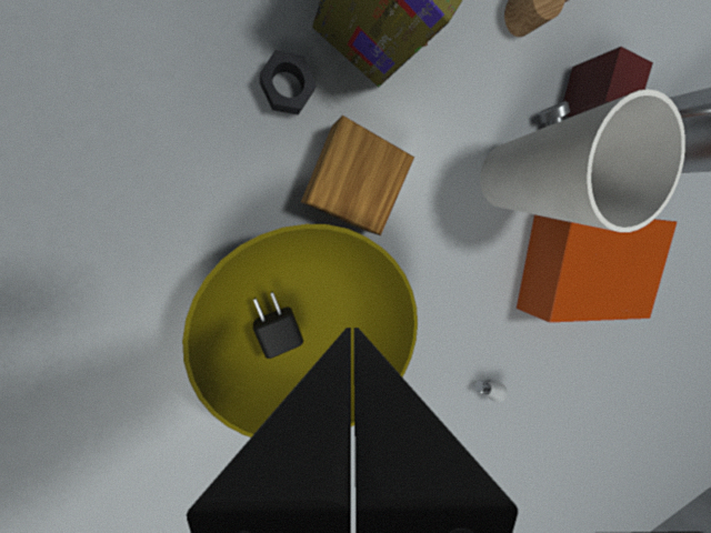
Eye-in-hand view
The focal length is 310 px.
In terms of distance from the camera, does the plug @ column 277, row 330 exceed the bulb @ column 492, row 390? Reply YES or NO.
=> NO
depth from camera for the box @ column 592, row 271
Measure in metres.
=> 0.289 m
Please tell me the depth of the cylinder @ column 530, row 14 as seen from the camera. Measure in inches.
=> 9.3 in
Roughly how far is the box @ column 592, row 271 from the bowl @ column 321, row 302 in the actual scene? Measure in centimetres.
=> 25.4 cm
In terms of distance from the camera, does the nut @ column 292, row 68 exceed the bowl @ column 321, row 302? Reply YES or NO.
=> NO
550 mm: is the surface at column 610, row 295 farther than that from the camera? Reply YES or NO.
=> NO
